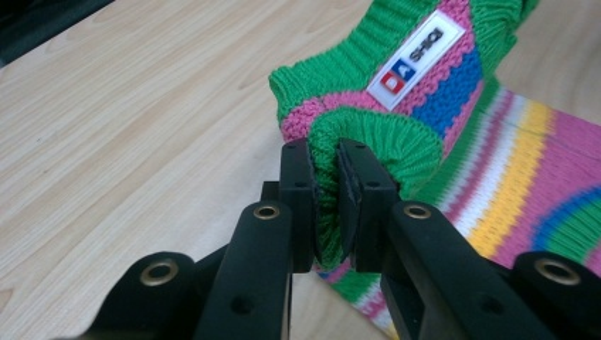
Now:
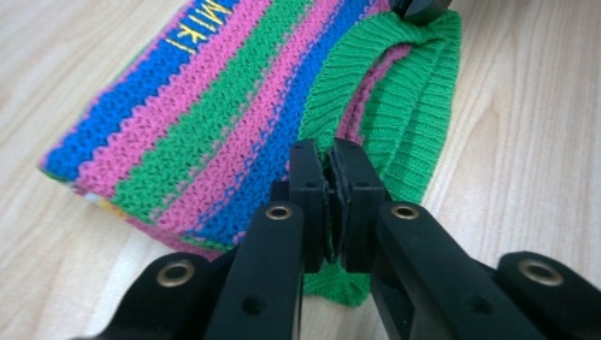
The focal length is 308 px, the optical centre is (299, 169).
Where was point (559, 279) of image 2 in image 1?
on the gripper
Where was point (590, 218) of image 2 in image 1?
out of view
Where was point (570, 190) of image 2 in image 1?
out of view
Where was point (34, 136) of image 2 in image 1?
hidden
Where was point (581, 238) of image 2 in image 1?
out of view
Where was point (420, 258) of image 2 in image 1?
on the gripper
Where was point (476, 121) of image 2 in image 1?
out of view
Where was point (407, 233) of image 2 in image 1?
on the gripper
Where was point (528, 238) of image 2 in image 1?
out of view
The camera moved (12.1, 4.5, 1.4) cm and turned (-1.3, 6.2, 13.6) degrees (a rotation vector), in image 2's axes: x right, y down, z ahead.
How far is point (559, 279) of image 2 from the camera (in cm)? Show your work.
Same point in image 1: it moves with the camera, so can't triangulate
Depth ≈ 5.5 cm
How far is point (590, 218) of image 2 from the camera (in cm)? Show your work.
Same point in image 1: out of view, so can't triangulate
Depth ≈ 10.9 cm
